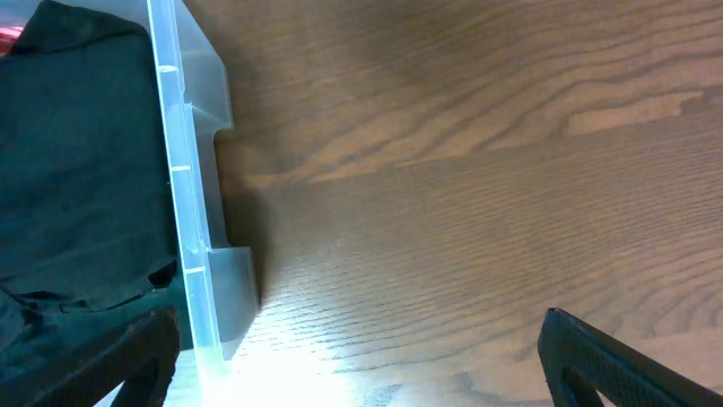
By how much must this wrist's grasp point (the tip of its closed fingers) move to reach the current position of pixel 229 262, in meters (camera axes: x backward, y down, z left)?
(-0.145, 0.005, 0.084)

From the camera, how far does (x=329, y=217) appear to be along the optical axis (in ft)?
1.030

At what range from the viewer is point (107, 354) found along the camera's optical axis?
68mm

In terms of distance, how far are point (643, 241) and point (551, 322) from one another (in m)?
0.289

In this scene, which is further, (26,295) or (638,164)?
(638,164)

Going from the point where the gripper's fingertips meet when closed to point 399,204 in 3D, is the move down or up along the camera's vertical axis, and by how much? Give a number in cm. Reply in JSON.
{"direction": "up", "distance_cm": 3.3}

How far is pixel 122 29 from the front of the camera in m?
0.252

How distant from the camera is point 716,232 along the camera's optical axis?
30.5 centimetres

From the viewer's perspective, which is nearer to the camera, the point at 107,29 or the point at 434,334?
the point at 107,29

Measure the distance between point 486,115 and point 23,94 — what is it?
33.9cm

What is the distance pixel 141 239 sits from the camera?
0.778ft

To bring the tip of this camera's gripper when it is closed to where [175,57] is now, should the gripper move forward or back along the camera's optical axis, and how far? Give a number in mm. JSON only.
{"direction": "forward", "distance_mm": 96}

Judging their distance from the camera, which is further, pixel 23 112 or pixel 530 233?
pixel 530 233

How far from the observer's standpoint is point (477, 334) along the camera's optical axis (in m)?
0.309

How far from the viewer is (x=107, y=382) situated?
0.068m

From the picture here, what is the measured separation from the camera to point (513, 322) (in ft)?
1.011

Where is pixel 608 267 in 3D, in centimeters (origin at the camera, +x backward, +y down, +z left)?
(-30.7, 5.5, -21.1)

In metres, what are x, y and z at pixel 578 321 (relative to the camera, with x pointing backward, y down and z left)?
(-0.084, 0.028, -0.051)

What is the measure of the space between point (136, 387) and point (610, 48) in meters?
0.391

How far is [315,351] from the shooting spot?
0.312 metres

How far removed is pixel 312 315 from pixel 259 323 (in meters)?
0.046

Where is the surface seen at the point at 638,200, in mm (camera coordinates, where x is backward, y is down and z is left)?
(-307, -1, -238)

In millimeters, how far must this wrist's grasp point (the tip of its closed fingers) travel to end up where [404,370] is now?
244

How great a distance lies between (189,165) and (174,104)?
1.30 inches

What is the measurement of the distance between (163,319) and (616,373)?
9.8cm
